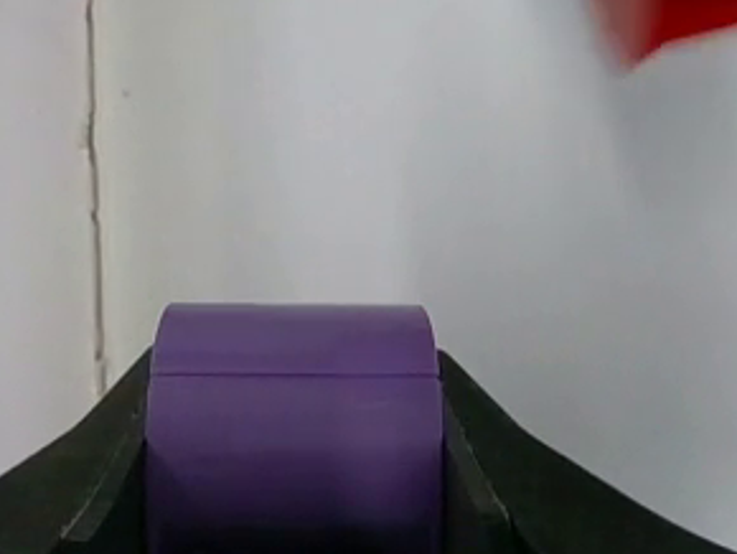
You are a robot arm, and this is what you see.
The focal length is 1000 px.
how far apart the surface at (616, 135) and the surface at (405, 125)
8.1 centimeters

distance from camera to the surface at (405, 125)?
39.5 centimeters

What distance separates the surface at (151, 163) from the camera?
43.4 centimeters

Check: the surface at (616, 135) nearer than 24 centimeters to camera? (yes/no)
no

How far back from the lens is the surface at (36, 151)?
45.5 centimeters

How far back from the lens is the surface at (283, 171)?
41.0 centimeters

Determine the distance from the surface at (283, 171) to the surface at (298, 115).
2.4 centimeters

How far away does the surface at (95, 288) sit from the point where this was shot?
42.9 centimeters

